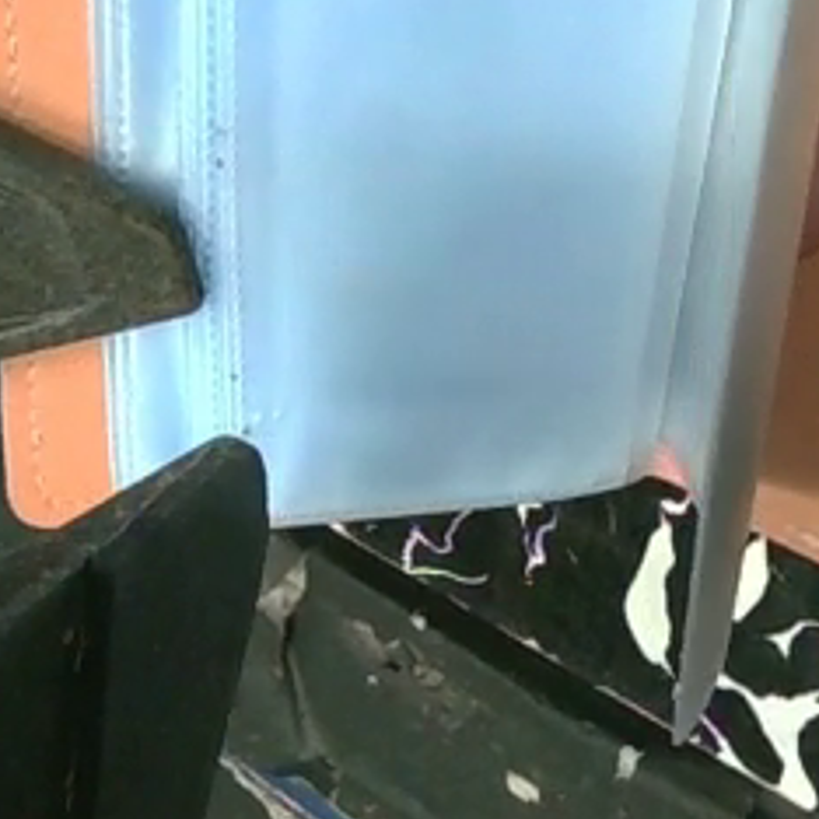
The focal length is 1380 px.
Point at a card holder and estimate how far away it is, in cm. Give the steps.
Position in the image: (467, 5)
Edges: (96, 99), (810, 165)
Span in the image = sqrt((810 - 96)**2 + (165 - 99)**2) = 717 px
Physical span ~ 7.6 cm
Distance from the camera = focal length * physical span / span in the image = 1380 * 7.6 / 717 = 14.6 cm
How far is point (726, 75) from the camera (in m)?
0.154
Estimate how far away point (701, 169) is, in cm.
16.0
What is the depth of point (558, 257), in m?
0.161
